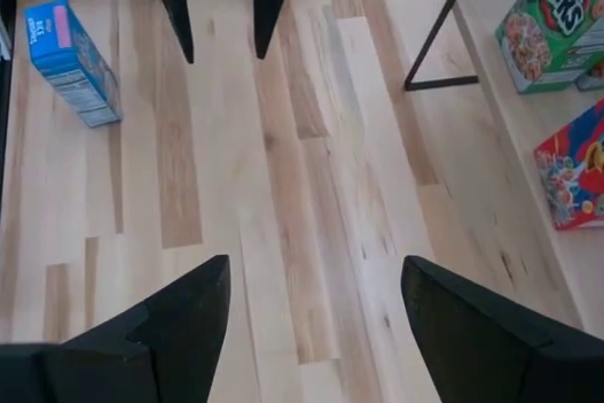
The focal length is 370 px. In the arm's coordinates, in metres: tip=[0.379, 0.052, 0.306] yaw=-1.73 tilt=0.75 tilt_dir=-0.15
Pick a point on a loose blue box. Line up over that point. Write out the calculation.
Loose blue box: at (73, 63)
Where the gripper would land: (299, 337)
Offset right in the image ≈ -0.229 m
Offset up in the image ≈ 0.254 m
Image right, in the arm's axes = (cos(yaw), sin(yaw)) = (cos(-1.73), sin(-1.73)) = (-0.159, -0.987)
Image up, in the arm's axes = (-sin(yaw), cos(yaw)) = (0.987, -0.159)
Move = offset right * image right + offset up * image up = -0.229 * (-0.159, -0.987) + 0.254 * (0.987, -0.159) = (0.287, 0.186) m
Goal = tip + move = (0.379, 0.052) + (0.287, 0.186) = (0.666, 0.238) m
Length of the move = sqrt(0.287^2 + 0.186^2) = 0.342 m
Lined up already (within 0.02 m)? 0.342 >= 0.02, so no
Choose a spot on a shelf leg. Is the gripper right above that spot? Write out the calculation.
Shelf leg: at (420, 60)
Where the gripper would land: (299, 337)
Offset right in the image ≈ 0.149 m
Offset up in the image ≈ 0.316 m
Image right, in the arm's axes = (cos(yaw), sin(yaw)) = (cos(-1.73), sin(-1.73)) = (-0.159, -0.987)
Image up, in the arm's axes = (-sin(yaw), cos(yaw)) = (0.987, -0.159)
Move = offset right * image right + offset up * image up = 0.149 * (-0.159, -0.987) + 0.316 * (0.987, -0.159) = (0.288, -0.197) m
Goal = tip + move = (0.379, 0.052) + (0.288, -0.197) = (0.667, -0.145) m
Length of the move = sqrt(0.288^2 + (-0.197)^2) = 0.349 m
Lined up (within 0.02 m)? 0.349 >= 0.02, so no
